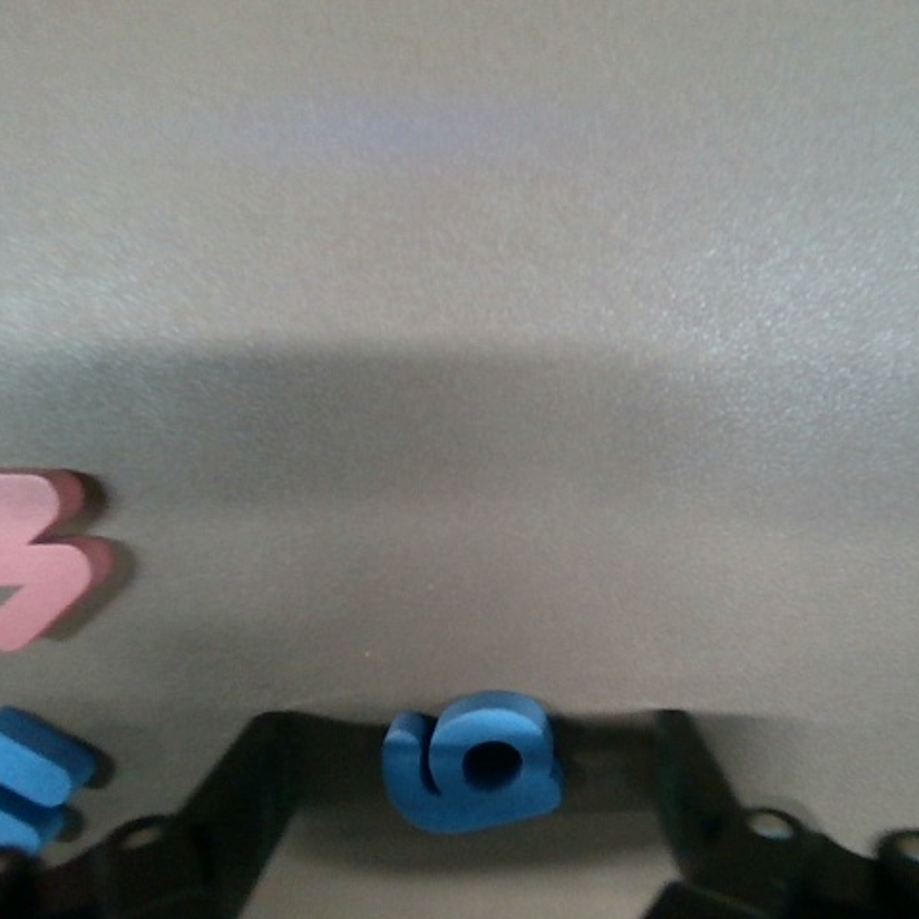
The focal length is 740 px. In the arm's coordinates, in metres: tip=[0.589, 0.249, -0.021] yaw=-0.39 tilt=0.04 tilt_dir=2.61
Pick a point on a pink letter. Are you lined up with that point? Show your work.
Pink letter: at (22, 552)
Where the gripper would land: (473, 732)
Gap right in the picture ≈ -0.082 m
Gap up in the picture ≈ 0.047 m
Picture right, in the arm's axes = (cos(yaw), sin(yaw)) = (cos(-0.39), sin(-0.39)) = (0.925, -0.380)
Picture up, in the arm's axes = (-sin(yaw), cos(yaw)) = (0.380, 0.925)
Move = gap right * picture right + gap up * picture up = -0.082 * (0.925, -0.380) + 0.047 * (0.380, 0.925) = (-0.058, 0.075) m
New position = tip + move = (0.589, 0.249) + (-0.058, 0.075) = (0.531, 0.324) m
Distance to move = sqrt((-0.058)^2 + 0.075^2) = 0.095 m
Lined up (within 0.02 m)? 0.095 >= 0.02, so no
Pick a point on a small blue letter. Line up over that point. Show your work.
Small blue letter: at (475, 764)
Where the gripper would land: (473, 732)
Gap right in the picture ≈ 0.002 m
Gap up in the picture ≈ 0.003 m
Picture right, in the arm's axes = (cos(yaw), sin(yaw)) = (cos(-0.39), sin(-0.39)) = (0.925, -0.380)
Picture up, in the arm's axes = (-sin(yaw), cos(yaw)) = (0.380, 0.925)
Move = gap right * picture right + gap up * picture up = 0.002 * (0.925, -0.380) + 0.003 * (0.380, 0.925) = (0.003, 0.002) m
New position = tip + move = (0.589, 0.249) + (0.003, 0.002) = (0.592, 0.251) m
Distance to move = sqrt(0.003^2 + 0.002^2) = 0.004 m
Lined up before the move (within 0.02 m)? 0.004 < 0.02, so yes
